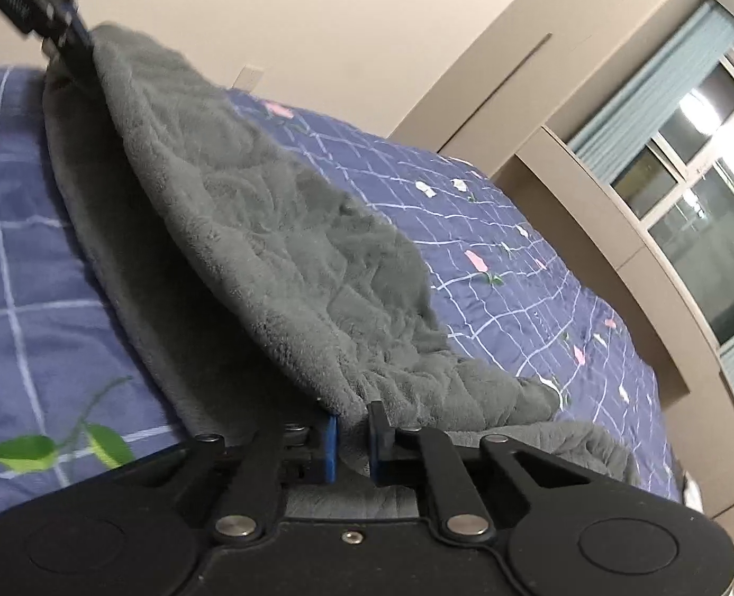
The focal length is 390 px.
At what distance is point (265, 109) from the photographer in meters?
0.430

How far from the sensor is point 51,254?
0.147m

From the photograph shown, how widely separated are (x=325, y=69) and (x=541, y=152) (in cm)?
95.8

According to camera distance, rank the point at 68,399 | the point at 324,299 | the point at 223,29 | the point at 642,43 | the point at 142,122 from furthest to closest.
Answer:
1. the point at 642,43
2. the point at 223,29
3. the point at 324,299
4. the point at 142,122
5. the point at 68,399

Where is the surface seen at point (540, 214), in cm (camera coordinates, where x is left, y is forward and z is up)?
(-82.1, 173.4, 40.2)

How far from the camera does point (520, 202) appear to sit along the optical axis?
1.810 m

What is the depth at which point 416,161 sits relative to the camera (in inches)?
28.51

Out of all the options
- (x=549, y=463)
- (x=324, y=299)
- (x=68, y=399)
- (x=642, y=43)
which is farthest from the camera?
(x=642, y=43)

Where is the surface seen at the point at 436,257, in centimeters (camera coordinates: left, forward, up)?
(-8.2, 45.8, 4.7)

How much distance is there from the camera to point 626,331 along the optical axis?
995 millimetres

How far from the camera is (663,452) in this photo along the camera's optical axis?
639 millimetres

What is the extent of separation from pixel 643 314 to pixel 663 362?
24.7 centimetres

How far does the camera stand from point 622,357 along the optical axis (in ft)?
2.777

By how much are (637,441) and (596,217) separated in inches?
46.01

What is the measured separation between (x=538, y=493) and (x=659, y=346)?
1878mm

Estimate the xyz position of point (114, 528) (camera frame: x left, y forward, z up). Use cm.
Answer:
(4.0, 4.6, -3.6)

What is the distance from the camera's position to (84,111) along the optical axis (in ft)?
0.631

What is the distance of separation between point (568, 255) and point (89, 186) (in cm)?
185.2

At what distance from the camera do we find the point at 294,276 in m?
0.204

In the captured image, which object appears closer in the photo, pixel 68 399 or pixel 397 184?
pixel 68 399

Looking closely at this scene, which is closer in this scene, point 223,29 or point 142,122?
point 142,122

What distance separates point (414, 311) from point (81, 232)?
21.4 centimetres

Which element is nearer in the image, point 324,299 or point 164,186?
point 164,186
